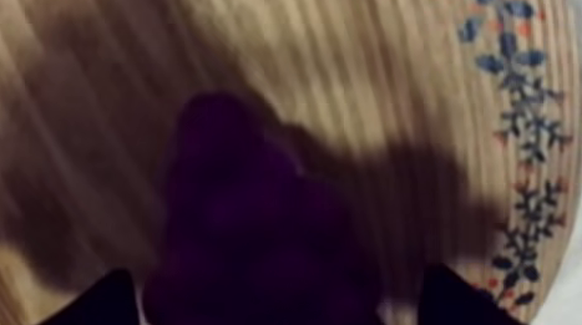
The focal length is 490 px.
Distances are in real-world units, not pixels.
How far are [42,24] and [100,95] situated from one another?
0.026 m

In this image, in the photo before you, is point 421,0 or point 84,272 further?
point 84,272

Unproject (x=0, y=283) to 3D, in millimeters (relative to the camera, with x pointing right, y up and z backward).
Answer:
(-105, -43, -148)

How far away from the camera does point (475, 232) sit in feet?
0.446

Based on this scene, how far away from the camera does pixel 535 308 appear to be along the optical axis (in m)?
0.145

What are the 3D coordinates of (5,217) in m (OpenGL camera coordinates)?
(-0.093, -0.017, -0.138)

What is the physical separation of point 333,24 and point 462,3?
0.108 ft

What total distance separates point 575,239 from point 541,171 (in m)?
0.046

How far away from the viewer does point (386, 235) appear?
140 millimetres

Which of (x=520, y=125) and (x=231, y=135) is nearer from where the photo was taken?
(x=231, y=135)

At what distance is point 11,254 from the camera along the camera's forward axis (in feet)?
0.471

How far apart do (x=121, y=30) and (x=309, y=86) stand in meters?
0.051

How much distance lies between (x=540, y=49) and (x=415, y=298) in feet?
0.281

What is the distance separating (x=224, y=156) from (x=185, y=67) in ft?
0.120

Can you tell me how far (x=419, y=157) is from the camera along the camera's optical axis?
129 millimetres

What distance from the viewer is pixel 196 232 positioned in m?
0.097

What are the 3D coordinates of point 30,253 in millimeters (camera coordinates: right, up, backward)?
(-87, -30, -143)

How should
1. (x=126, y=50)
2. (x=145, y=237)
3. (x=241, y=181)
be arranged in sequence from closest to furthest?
(x=241, y=181)
(x=126, y=50)
(x=145, y=237)

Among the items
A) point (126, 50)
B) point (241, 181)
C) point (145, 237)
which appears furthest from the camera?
point (145, 237)

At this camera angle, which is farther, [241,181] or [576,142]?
[576,142]

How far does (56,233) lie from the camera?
14.0 cm

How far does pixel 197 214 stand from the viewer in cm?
9.7

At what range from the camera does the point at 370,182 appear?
0.437ft
